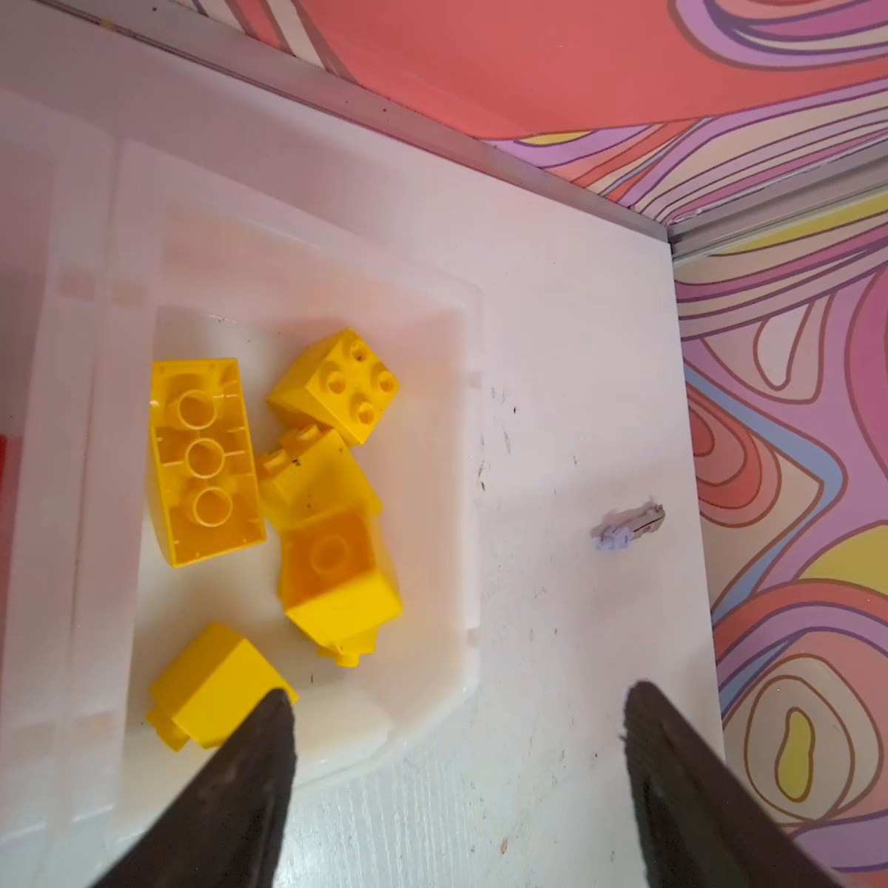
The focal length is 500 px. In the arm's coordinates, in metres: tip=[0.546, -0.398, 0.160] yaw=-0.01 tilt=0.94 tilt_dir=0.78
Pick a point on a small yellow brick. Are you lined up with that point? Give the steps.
Small yellow brick: at (211, 686)
Spot straight below the gripper: (226, 622)
Error right in the image ~ -0.008 m
Error up in the image ~ -0.016 m
Image right, in the arm's axes = (cos(yaw), sin(yaw)) = (cos(-0.01), sin(-0.01)) = (1.000, -0.010)
Image up, in the arm's axes = (-sin(yaw), cos(yaw)) = (0.010, 1.000)
Move = error right * image right + error up * image up = -0.008 * (1.000, -0.010) + (-0.016) * (0.010, 1.000) = (-0.008, -0.016) m
Goal = tip + move = (0.546, -0.398) + (-0.008, -0.016) = (0.538, -0.414) m
Distance to move = sqrt((-0.008)**2 + (-0.016)**2) = 0.018 m
Lined up (within 0.02 m)? 0.018 < 0.02, so yes
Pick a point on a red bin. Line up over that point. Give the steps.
Red bin: at (59, 460)
Spot straight below the gripper: (226, 622)
Error right in the image ~ -0.057 m
Error up in the image ~ 0.047 m
Image right, in the arm's axes = (cos(yaw), sin(yaw)) = (cos(-0.01), sin(-0.01)) = (1.000, -0.010)
Image up, in the arm's axes = (-sin(yaw), cos(yaw)) = (0.010, 1.000)
Move = error right * image right + error up * image up = -0.057 * (1.000, -0.010) + 0.047 * (0.010, 1.000) = (-0.057, 0.048) m
Goal = tip + move = (0.546, -0.398) + (-0.057, 0.048) = (0.489, -0.350) m
Distance to move = sqrt((-0.057)**2 + 0.048**2) = 0.075 m
Already lined up (within 0.02 m)? 0.075 >= 0.02, so no
